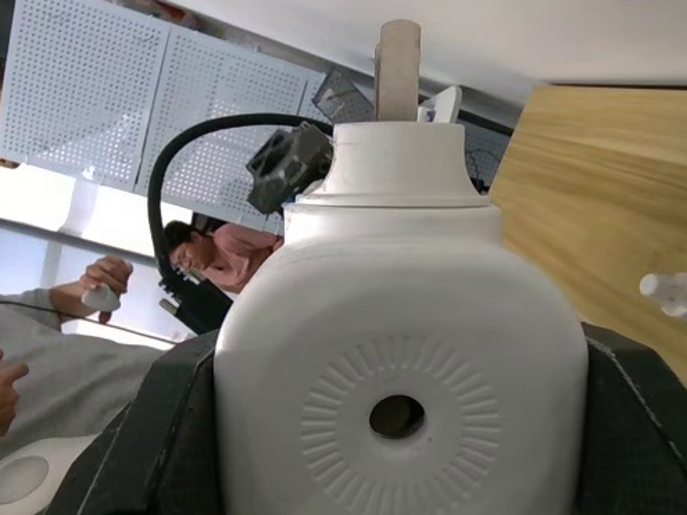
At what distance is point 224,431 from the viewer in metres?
0.078

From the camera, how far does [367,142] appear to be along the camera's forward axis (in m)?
0.083

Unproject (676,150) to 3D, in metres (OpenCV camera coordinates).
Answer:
(0.249, -0.080, 0.405)

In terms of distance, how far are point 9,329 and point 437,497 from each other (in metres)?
1.037

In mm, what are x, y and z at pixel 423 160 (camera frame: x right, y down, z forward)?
(12, -14, 82)

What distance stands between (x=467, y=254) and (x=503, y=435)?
2.7cm

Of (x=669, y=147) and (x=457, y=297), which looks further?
(x=669, y=147)

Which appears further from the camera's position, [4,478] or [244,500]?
[4,478]

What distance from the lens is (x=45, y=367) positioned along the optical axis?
902mm

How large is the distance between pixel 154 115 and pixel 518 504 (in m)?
1.528

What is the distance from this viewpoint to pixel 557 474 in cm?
7.9

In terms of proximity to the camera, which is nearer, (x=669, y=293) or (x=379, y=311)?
(x=379, y=311)

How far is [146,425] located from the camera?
0.066 m

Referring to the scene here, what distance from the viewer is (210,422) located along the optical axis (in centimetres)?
7.9

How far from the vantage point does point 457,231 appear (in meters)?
0.081

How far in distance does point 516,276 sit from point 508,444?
0.025 metres

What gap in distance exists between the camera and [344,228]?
0.270 feet

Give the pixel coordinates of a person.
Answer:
[219,250]
